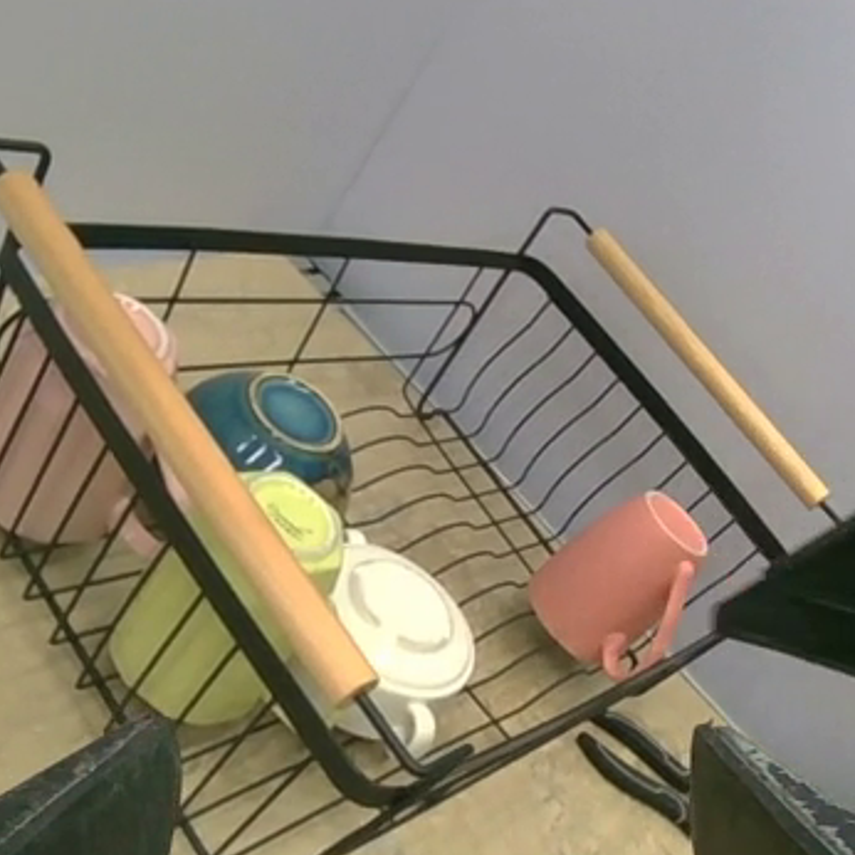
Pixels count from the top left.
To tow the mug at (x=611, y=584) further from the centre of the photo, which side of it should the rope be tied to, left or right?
right
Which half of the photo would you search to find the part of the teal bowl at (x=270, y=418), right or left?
left
